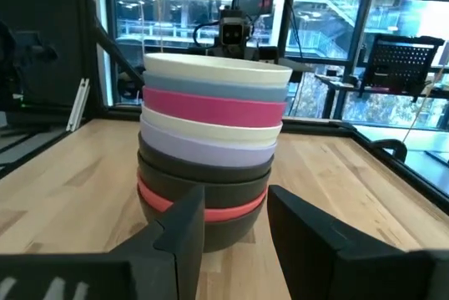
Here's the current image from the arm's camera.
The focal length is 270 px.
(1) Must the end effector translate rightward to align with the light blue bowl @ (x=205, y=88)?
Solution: No
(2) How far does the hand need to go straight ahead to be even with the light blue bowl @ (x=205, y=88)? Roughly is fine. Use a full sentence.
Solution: The forward distance from the fingertips along the approach axis to the light blue bowl @ (x=205, y=88) is 0.12 meters.
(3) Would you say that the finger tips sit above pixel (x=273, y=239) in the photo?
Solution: Yes.
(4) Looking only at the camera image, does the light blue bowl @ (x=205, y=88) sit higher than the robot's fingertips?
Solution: Yes.
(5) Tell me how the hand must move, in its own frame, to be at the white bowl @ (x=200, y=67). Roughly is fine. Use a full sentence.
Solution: In the end effector's own frame, reaching the white bowl @ (x=200, y=67) takes a move of 0.02 meters to the left, 0.04 meters up and 0.12 meters forward.
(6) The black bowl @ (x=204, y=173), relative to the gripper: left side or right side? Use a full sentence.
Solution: Horizontally, the black bowl @ (x=204, y=173) is offset from the gripper to the left.
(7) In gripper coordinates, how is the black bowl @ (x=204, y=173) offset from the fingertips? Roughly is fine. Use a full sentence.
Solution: Measured from the fingertips in the end effector's frame, the black bowl @ (x=204, y=173) lies 0.02 meters to the left, 0.04 meters down and 0.11 meters forward.
